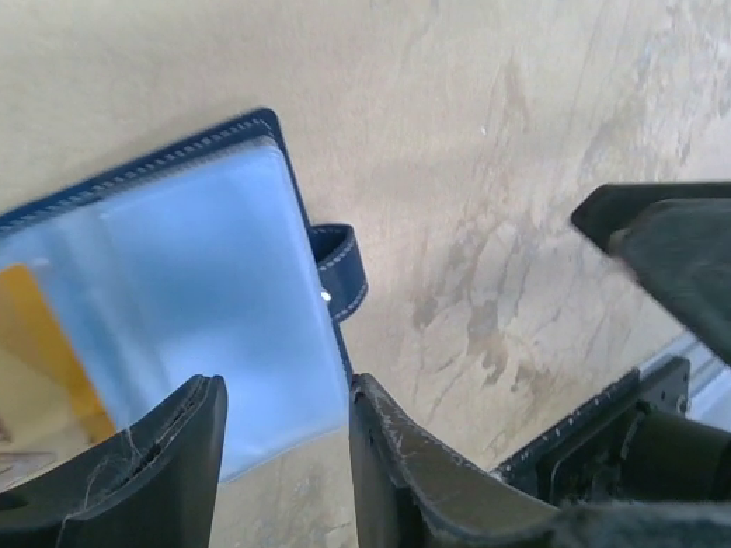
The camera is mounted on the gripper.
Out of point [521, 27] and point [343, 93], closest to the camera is point [343, 93].
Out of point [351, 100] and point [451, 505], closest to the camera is point [451, 505].
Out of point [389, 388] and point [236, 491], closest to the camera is point [236, 491].
